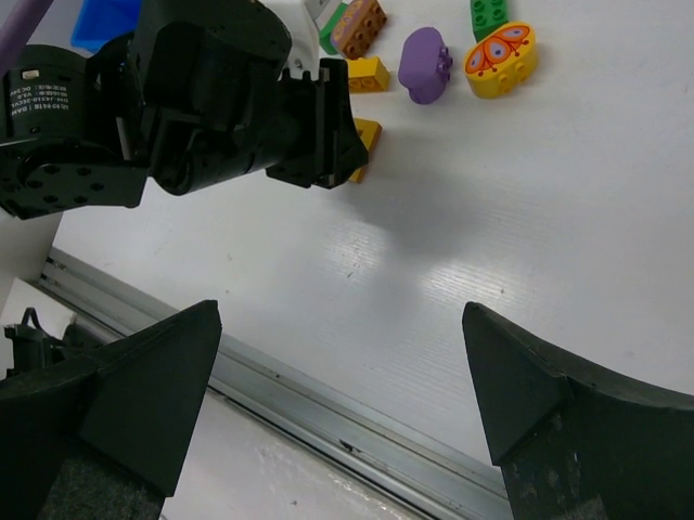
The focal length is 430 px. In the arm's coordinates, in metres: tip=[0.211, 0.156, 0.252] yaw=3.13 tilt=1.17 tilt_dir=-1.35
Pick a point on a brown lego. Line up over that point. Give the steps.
Brown lego: pixel (364, 18)
Where the gripper would land: (488, 341)
Error right in the picture ≈ -0.095 m
Error up in the picture ≈ 0.329 m
Picture right, in the arm's axes = (cos(yaw), sin(yaw)) = (cos(3.13), sin(3.13)) = (-1.000, 0.012)
Picture up, in the arm's axes = (-sin(yaw), cos(yaw)) = (-0.012, -1.000)
Move = error right × picture right + error up × picture up = -0.095 × (-1.000, 0.012) + 0.329 × (-0.012, -1.000) = (0.091, -0.330) m
Target = tip + move = (0.211, 0.156) + (0.091, -0.330) = (0.302, -0.174) m
Length of the move = √(0.091² + (-0.330)²) = 0.342 m
Lined up to begin with (within 0.02 m)? 0.342 ≥ 0.02, so no
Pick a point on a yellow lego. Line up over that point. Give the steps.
Yellow lego: pixel (502, 60)
Where the gripper would land: (488, 341)
Error right in the picture ≈ 0.036 m
Error up in the picture ≈ 0.231 m
Picture right, in the arm's axes = (cos(yaw), sin(yaw)) = (cos(3.13), sin(3.13)) = (-1.000, 0.012)
Picture up, in the arm's axes = (-sin(yaw), cos(yaw)) = (-0.012, -1.000)
Move = error right × picture right + error up × picture up = 0.036 × (-1.000, 0.012) + 0.231 × (-0.012, -1.000) = (-0.039, -0.231) m
Target = tip + move = (0.211, 0.156) + (-0.039, -0.231) = (0.172, -0.075) m
Length of the move = √((-0.039)² + (-0.231)²) = 0.234 m
Lined up to begin with (within 0.02 m)? 0.234 ≥ 0.02, so no
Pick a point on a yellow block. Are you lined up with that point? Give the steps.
Yellow block: pixel (370, 130)
Where the gripper would land: (488, 341)
Error right in the picture ≈ -0.099 m
Error up in the picture ≈ 0.211 m
Picture right, in the arm's axes = (cos(yaw), sin(yaw)) = (cos(3.13), sin(3.13)) = (-1.000, 0.012)
Picture up, in the arm's axes = (-sin(yaw), cos(yaw)) = (-0.012, -1.000)
Move = error right × picture right + error up × picture up = -0.099 × (-1.000, 0.012) + 0.211 × (-0.012, -1.000) = (0.096, -0.212) m
Target = tip + move = (0.211, 0.156) + (0.096, -0.212) = (0.307, -0.056) m
Length of the move = √(0.096² + (-0.212)²) = 0.233 m
Lined up (within 0.02 m)? 0.233 ≥ 0.02, so no
